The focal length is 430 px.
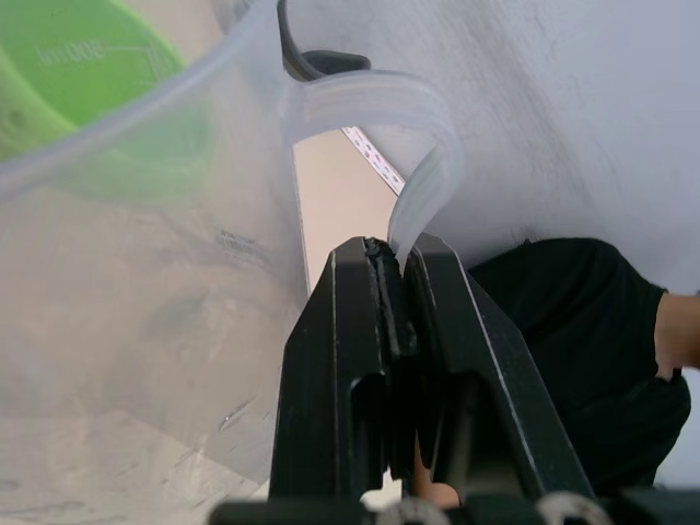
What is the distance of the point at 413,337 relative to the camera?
0.209 ft

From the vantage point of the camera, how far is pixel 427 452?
0.064m

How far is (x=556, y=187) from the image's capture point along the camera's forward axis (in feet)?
2.582

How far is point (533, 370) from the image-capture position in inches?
2.36

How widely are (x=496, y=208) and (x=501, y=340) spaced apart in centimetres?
80.8

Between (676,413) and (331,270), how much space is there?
3.120ft

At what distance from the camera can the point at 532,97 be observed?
679 mm

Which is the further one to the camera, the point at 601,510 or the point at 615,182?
the point at 615,182

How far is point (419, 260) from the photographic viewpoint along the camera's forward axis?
71 millimetres

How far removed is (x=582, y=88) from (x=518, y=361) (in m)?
0.748

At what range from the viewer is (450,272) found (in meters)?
0.068

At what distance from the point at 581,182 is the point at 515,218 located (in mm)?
130

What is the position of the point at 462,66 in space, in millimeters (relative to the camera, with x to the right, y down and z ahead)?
(171, -296, 652)

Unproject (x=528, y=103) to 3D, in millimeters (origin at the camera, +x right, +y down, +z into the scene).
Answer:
(287, -252, 685)

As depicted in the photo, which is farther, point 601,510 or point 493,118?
point 493,118

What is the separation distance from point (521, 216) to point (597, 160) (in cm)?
16.0

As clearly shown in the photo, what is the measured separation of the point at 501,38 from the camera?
2.046 feet

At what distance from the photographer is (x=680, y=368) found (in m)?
0.755

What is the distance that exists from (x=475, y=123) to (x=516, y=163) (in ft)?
0.377

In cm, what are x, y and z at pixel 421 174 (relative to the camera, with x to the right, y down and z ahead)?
(1.3, -1.5, 7.8)

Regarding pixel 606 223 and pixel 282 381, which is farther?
pixel 606 223
